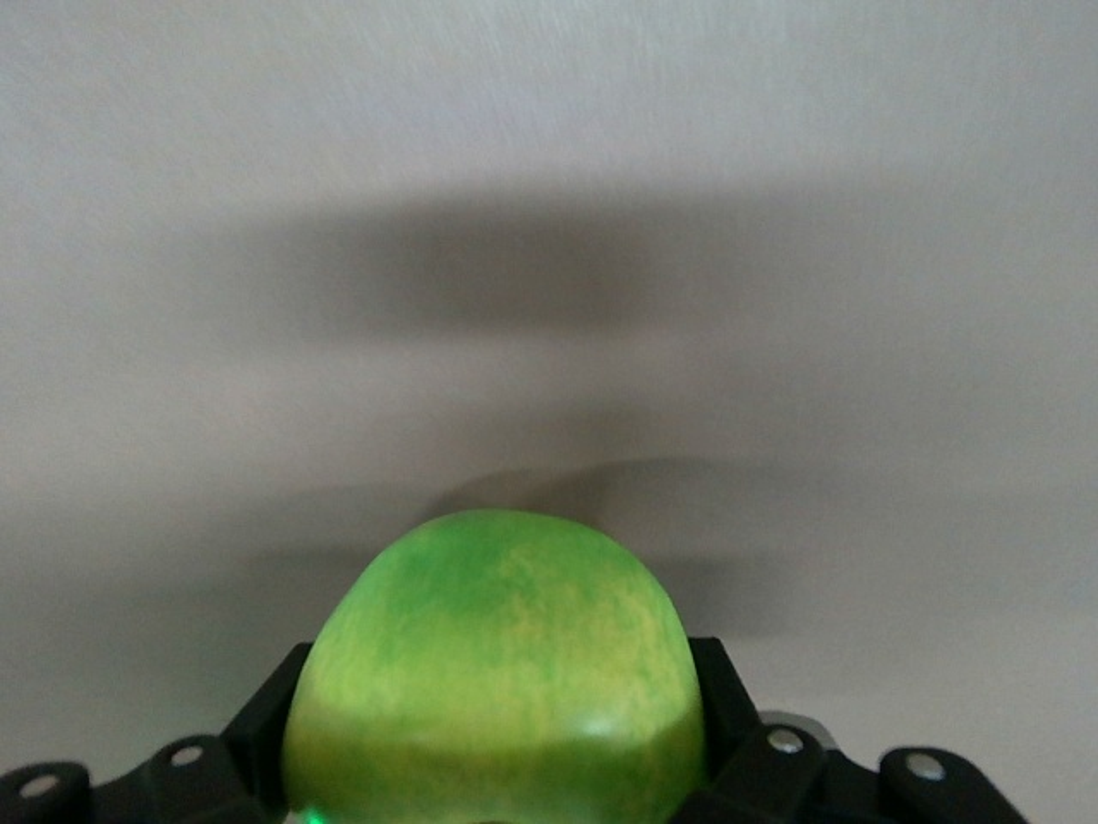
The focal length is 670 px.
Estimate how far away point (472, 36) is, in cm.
13.0
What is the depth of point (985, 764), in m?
0.20
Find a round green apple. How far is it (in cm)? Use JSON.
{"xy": [501, 673], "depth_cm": 10.8}
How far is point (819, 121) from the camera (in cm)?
13.3
